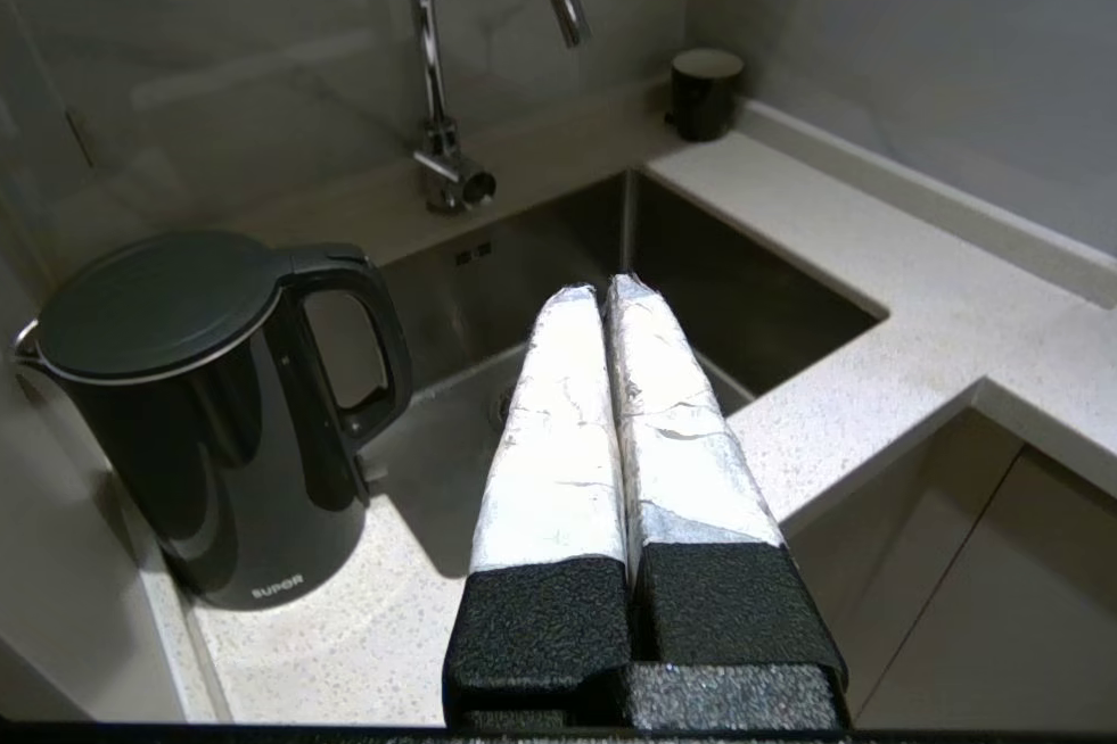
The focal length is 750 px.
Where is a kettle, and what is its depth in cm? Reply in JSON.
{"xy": [221, 416], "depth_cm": 40.8}
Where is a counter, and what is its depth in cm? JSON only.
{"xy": [352, 634], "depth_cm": 49.9}
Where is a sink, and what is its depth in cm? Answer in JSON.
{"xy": [717, 303], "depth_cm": 94.6}
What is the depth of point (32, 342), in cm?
41.0
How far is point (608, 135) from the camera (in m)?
1.01
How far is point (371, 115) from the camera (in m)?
0.85
